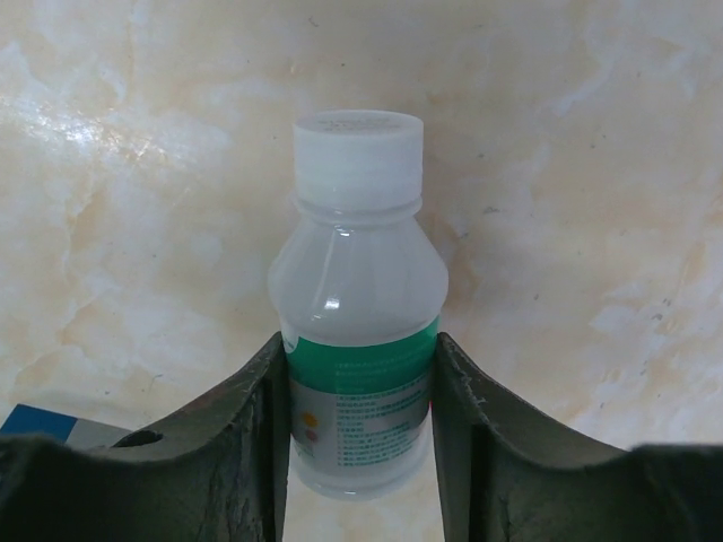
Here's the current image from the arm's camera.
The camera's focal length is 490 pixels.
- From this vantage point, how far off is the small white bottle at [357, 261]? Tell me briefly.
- Close to 11.0 cm.
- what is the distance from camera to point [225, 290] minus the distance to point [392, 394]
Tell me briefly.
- It's 3.6 cm farther away.
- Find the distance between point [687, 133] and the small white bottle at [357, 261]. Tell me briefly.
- Roughly 11.7 cm in a straight line.
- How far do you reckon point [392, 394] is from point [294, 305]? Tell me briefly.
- My estimate is 3.3 cm.
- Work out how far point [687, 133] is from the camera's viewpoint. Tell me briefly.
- Depth: 14.8 cm.
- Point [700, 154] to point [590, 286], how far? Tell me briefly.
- Close to 5.5 cm.
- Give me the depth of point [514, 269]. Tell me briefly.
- 16.5 cm, roughly.
